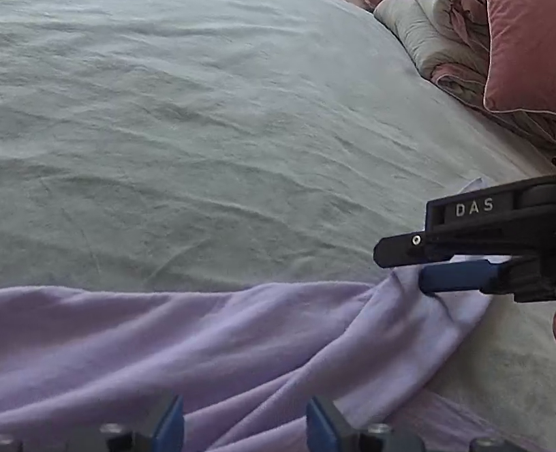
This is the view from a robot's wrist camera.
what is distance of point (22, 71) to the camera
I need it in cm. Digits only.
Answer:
31.6
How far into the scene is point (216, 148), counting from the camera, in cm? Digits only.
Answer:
34.7
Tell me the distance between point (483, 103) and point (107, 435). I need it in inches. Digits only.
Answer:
38.8
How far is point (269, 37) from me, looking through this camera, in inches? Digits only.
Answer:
26.2
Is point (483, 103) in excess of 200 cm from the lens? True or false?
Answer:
false
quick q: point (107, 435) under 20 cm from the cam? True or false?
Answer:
true
